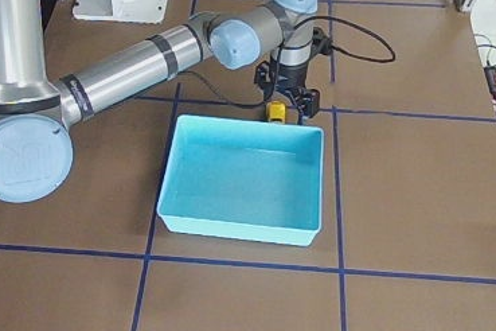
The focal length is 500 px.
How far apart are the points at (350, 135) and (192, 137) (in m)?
0.377
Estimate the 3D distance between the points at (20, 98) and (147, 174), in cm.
56.0
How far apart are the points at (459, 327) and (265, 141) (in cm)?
54.2
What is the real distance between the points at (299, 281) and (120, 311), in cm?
35.5
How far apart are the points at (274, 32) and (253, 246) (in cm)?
46.6
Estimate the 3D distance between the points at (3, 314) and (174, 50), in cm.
61.1
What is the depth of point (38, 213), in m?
1.080
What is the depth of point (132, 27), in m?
1.401
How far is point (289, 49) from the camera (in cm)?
87.9
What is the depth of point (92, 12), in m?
1.415
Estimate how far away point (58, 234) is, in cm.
105.3
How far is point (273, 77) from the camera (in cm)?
95.7
